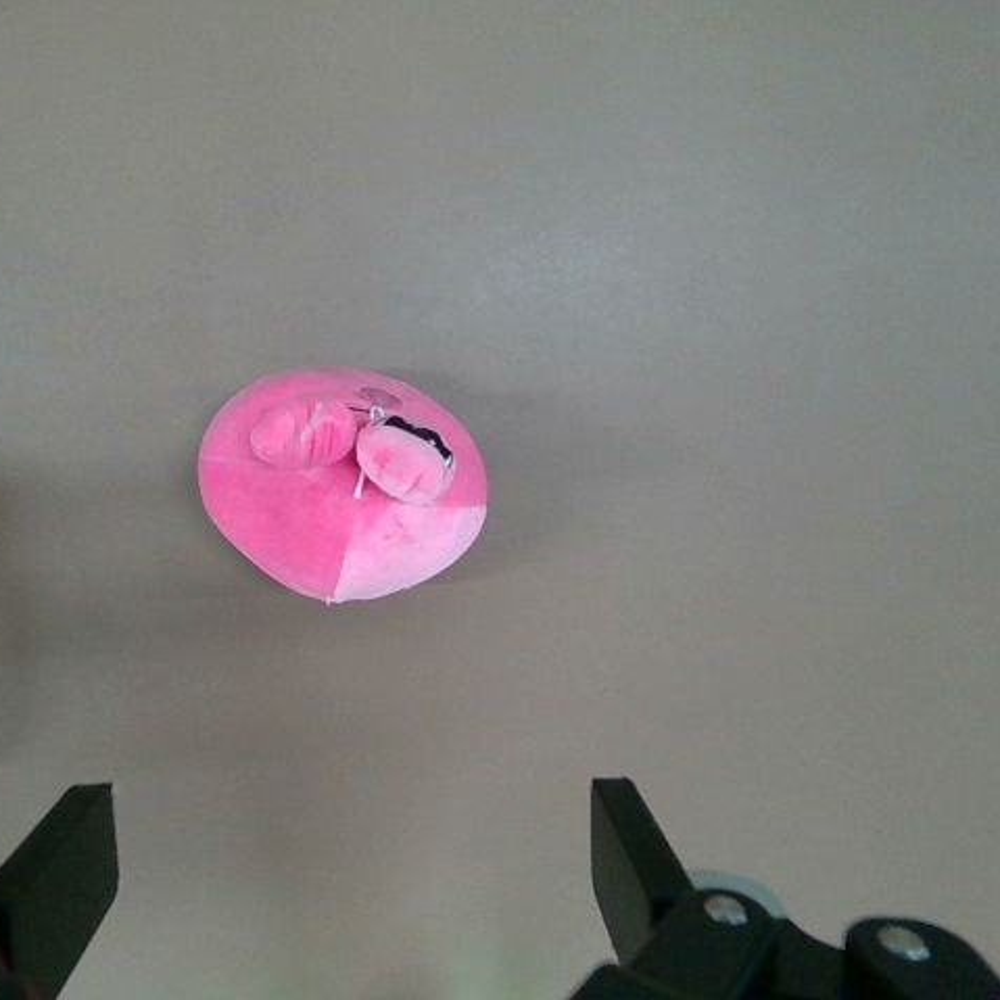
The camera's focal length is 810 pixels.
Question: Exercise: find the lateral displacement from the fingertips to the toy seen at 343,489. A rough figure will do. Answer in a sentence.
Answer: Seen from the wrist camera, the toy seen at 343,489 is offset from the fingertips by 0.02 m to the left.

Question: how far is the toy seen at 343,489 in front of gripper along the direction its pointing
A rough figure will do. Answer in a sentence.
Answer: In the gripper's forward direction, the gap from the tips to the toy seen at 343,489 measures 0.30 m.

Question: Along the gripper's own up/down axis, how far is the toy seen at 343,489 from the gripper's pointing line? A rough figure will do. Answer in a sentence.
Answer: In the end effector frame, the vertical misalignment between the approach axis and the toy seen at 343,489 is 0.03 m up.

